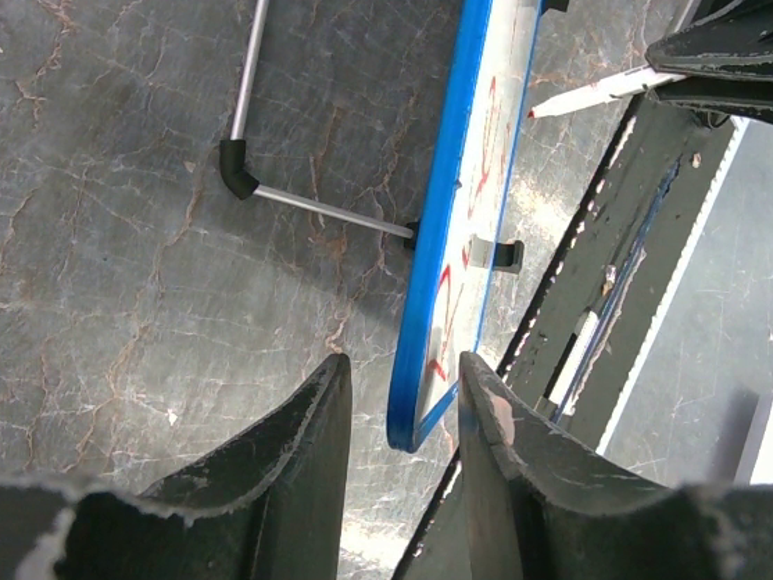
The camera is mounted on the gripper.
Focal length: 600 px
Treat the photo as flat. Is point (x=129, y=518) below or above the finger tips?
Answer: Point (x=129, y=518) appears below the finger tips in the photo.
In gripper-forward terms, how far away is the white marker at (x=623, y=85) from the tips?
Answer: Around 0.14 meters forward.
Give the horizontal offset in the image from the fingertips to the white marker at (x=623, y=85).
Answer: It's 0.09 meters to the right.
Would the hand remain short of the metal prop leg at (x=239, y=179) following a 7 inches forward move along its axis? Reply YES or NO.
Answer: NO.
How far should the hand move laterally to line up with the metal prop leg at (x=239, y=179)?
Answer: 0.07 meters to the left to line up with the metal prop leg at (x=239, y=179).
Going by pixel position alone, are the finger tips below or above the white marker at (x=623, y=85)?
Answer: The finger tips appear below the white marker at (x=623, y=85) in the shot.
